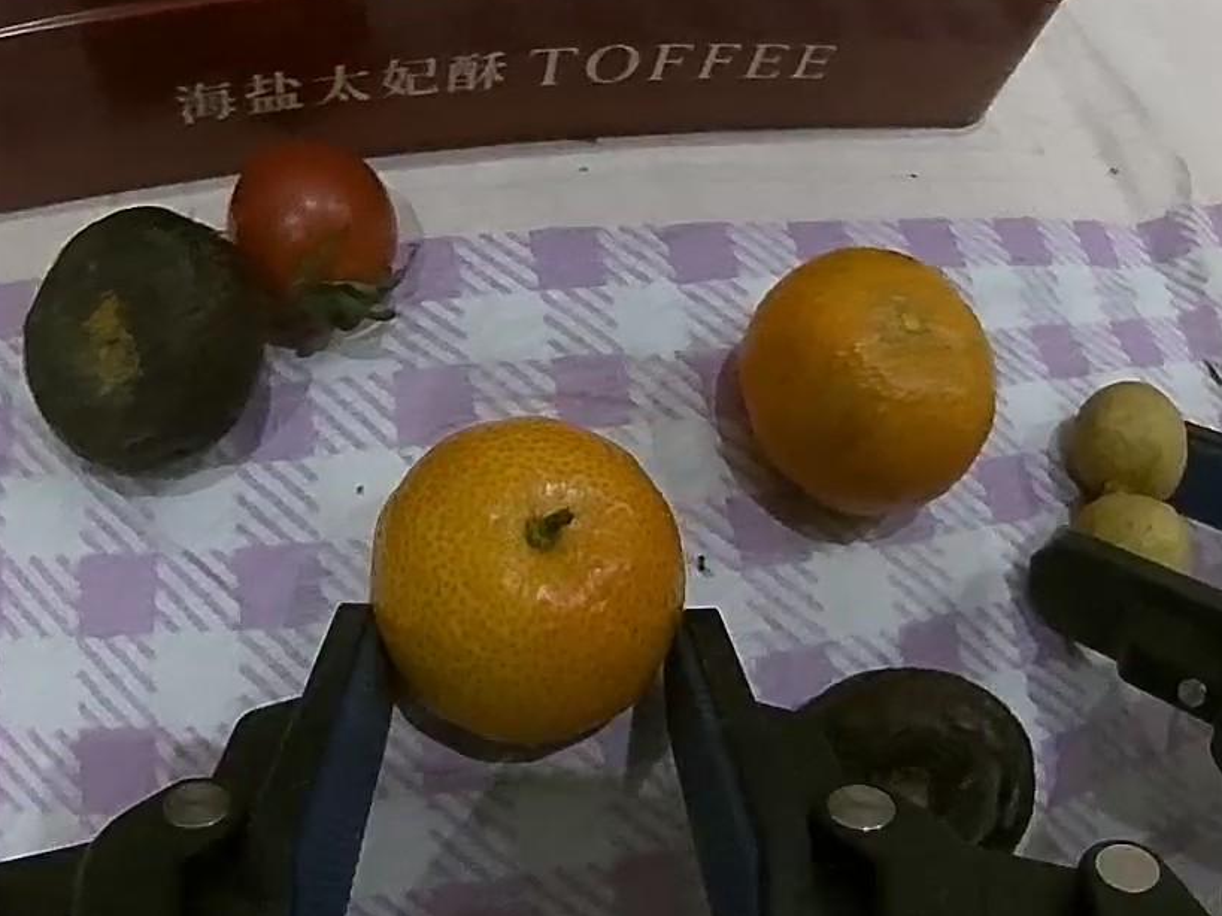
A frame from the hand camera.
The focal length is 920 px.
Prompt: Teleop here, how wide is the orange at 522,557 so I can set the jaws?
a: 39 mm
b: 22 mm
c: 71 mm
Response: a

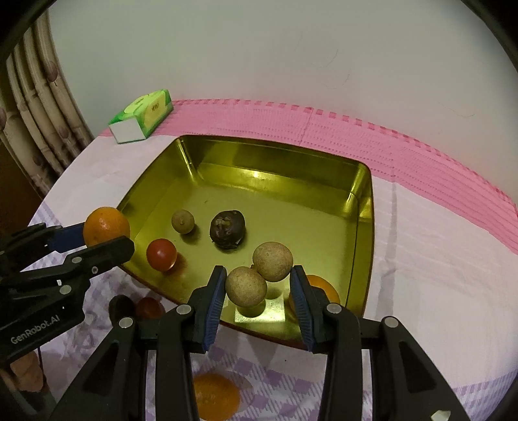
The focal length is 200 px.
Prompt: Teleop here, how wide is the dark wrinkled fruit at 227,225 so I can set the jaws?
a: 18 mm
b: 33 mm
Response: b

